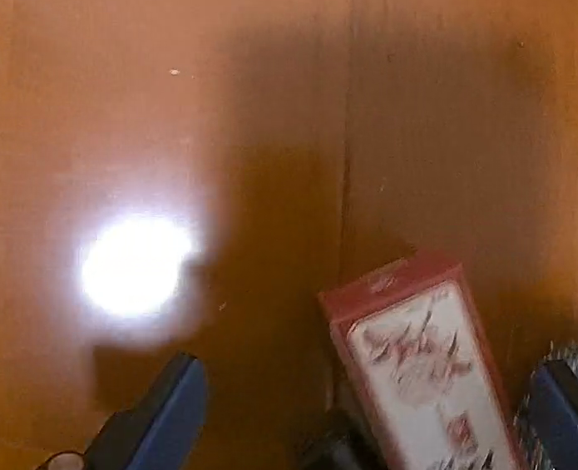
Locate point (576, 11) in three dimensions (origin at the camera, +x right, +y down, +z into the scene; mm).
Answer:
(84, -68, 124)

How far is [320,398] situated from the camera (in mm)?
128

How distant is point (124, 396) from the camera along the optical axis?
12.6 cm

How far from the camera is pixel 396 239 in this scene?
0.127m

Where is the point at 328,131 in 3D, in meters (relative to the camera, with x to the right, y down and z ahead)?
(0.009, -0.025, 0.124)

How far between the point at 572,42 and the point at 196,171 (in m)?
0.112

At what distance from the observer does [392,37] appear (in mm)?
122

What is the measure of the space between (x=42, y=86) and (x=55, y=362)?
71 millimetres

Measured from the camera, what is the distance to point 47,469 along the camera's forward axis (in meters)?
0.074

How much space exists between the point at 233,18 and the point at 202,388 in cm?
8.9

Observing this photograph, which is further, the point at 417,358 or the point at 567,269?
the point at 567,269

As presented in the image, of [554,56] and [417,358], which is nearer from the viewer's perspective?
[417,358]

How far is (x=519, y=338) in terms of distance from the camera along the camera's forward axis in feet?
0.429

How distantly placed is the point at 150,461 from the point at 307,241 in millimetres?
65

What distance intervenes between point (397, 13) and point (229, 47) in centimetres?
4.4

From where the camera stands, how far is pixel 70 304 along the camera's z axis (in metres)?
0.123

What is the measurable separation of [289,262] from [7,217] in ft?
0.249

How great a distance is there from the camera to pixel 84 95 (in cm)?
11.9

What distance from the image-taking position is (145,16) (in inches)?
4.67

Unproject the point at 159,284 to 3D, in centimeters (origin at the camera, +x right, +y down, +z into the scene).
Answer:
(-3.2, 1.2, 12.4)
